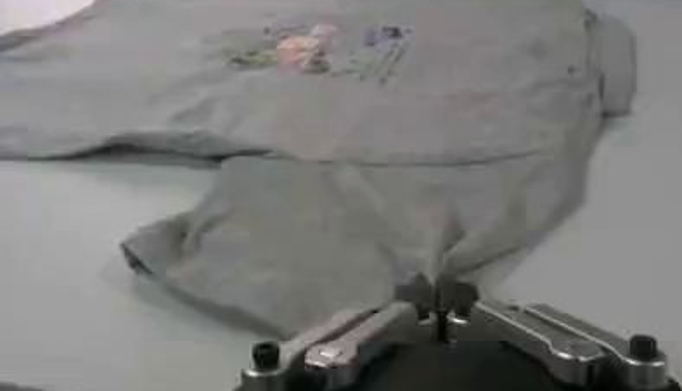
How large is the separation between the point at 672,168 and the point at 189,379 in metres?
0.257

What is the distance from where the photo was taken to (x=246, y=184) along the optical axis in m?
0.309

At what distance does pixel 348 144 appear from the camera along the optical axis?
346mm

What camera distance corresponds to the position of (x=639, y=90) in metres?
0.379

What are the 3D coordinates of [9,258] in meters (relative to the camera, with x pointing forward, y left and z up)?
(0.289, 0.151, -0.029)

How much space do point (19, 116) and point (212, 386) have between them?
306mm

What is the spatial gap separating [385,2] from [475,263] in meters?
0.445

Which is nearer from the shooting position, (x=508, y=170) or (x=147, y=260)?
(x=147, y=260)

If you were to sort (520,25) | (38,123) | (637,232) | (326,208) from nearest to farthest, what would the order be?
(637,232) → (326,208) → (38,123) → (520,25)

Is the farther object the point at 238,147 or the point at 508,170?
the point at 238,147

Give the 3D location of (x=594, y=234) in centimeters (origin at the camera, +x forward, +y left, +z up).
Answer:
(25.2, -11.7, -1.8)

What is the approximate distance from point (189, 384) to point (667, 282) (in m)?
0.187

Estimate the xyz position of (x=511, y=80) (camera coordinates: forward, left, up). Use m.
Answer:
(0.407, -0.126, 0.085)

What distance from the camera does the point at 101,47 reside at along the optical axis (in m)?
0.556

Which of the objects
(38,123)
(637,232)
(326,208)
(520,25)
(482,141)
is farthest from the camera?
(520,25)

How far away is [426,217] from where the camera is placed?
0.889 feet

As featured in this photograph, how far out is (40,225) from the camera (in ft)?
1.021

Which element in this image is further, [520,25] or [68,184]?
[520,25]

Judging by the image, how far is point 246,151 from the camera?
0.347m

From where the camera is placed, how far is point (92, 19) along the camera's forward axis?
64.7 centimetres

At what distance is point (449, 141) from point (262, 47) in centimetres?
24.7

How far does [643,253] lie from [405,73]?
24.8 centimetres

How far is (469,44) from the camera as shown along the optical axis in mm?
486
